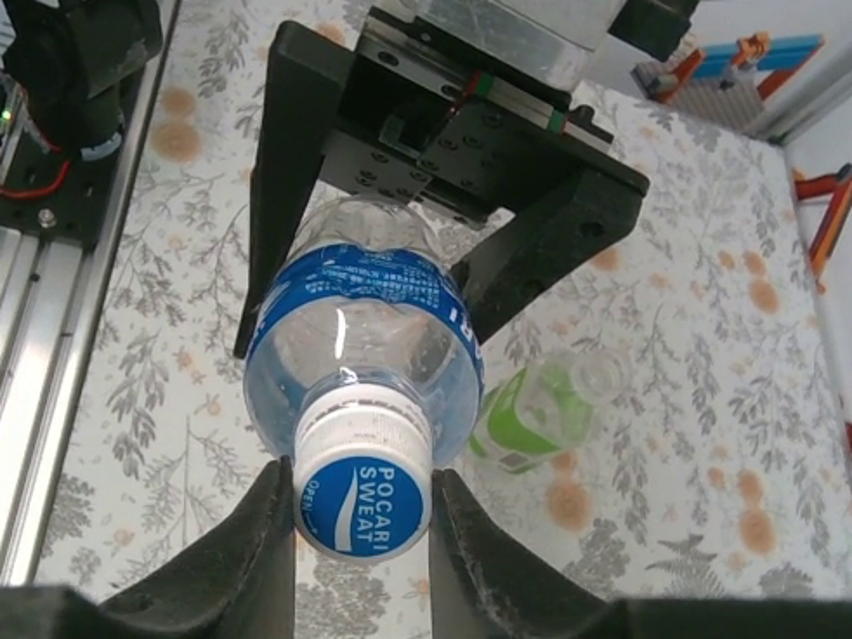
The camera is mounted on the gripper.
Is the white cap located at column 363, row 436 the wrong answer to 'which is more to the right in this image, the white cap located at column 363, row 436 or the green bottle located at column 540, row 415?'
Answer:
yes
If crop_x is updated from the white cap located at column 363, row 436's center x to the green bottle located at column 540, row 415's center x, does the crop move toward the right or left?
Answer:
right
